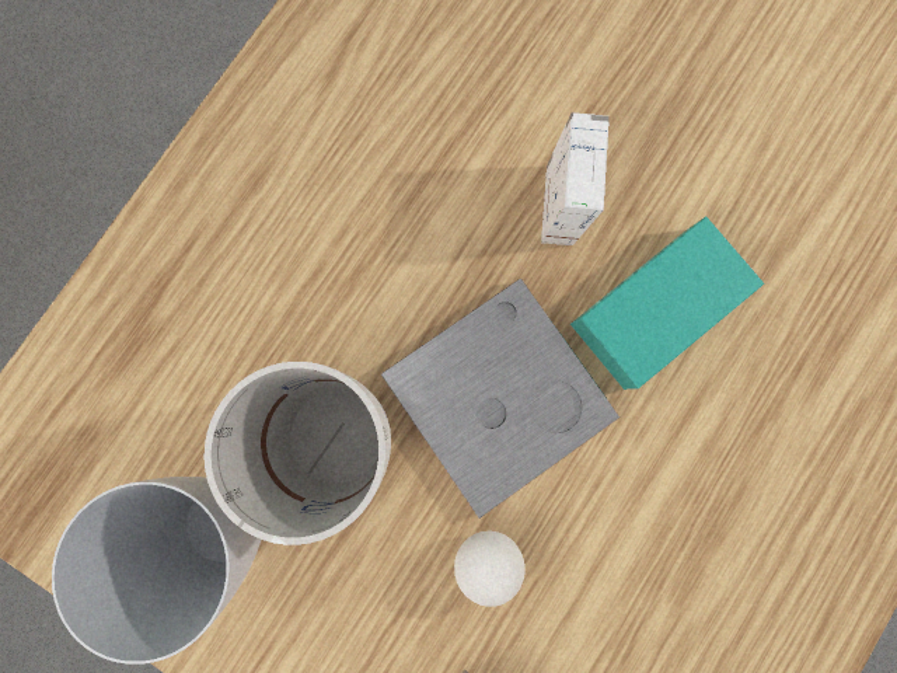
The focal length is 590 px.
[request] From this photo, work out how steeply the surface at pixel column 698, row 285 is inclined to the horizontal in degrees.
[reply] ~0 deg
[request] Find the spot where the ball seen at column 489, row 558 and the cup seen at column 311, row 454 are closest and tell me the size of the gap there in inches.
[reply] ~2.4 inches
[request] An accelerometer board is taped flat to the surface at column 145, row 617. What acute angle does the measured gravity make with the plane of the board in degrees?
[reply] ~6 deg
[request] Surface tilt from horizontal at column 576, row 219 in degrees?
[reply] ~90 deg
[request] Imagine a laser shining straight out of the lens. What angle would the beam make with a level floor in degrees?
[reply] ~84 deg
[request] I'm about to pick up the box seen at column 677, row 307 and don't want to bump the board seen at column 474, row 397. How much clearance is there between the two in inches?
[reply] ~0.4 inches
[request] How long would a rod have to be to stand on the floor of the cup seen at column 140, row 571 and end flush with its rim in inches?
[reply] ~3.9 inches
